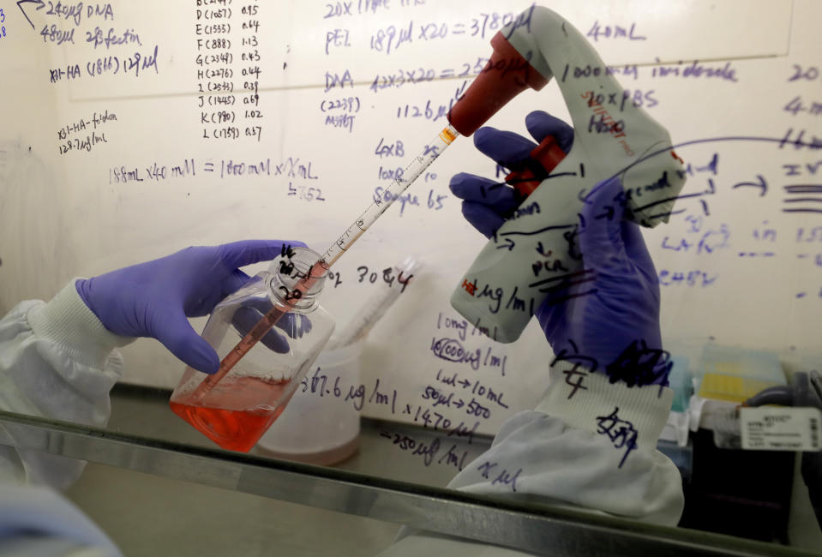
I need the actual distance from the white cuff of lab coat @ 604,401 to the purple nitrile glove @ 607,260, not the on-screen one.
a) 0.078 m
b) 0.011 m
c) 0.021 m
d) 0.040 m
Answer:
a)
I need the actual distance from the serological pipette @ 332,254 to the cell culture flask @ 264,359, not the on-screen one.
a) 0.200 m
b) 0.093 m
c) 0.432 m
d) 0.043 m
Answer:
b)
I need the actual distance from point 297,140 to point 470,40, not the on-screen one.
a) 0.039 m
b) 0.075 m
c) 0.143 m
d) 0.274 m
Answer:
c)
I need the actual distance from point 369,367 to point 709,211, not the on-screen one.
a) 0.495 m
b) 0.140 m
c) 0.264 m
Answer:
c)
Depth difference? the serological pipette @ 332,254 vs. the white cuff of lab coat @ 604,401.
a) 0.111 m
b) 0.054 m
Answer:
a)
I want to know how far point 297,140 is from the camera.
a) 1.328 m
b) 0.449 m
c) 0.772 m
Answer:
b)
